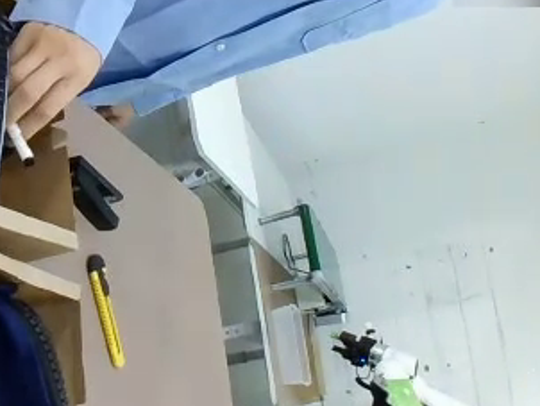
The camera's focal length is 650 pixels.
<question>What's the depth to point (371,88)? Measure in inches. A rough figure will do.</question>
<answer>145 inches</answer>
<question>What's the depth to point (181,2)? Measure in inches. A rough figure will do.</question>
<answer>33 inches</answer>
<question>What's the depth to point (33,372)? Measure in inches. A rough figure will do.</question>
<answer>17 inches</answer>
